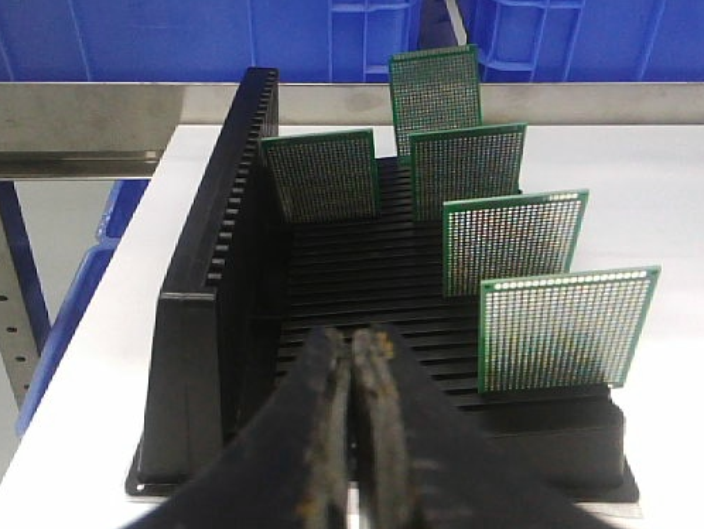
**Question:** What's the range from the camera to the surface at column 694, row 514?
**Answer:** About 287mm

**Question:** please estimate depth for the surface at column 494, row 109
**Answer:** About 599mm

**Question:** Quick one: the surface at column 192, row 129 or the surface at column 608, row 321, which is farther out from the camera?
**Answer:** The surface at column 192, row 129

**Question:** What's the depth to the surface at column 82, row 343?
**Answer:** About 368mm

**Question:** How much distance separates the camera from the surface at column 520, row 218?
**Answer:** About 302mm

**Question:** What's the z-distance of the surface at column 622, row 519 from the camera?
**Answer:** About 285mm

